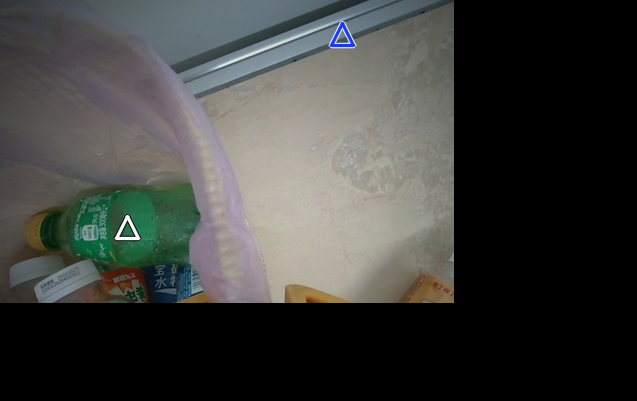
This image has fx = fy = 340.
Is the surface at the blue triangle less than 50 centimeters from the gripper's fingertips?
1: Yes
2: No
1
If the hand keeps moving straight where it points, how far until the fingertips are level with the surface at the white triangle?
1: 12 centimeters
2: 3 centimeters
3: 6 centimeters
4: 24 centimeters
1
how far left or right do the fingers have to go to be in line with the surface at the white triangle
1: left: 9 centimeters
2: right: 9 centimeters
1
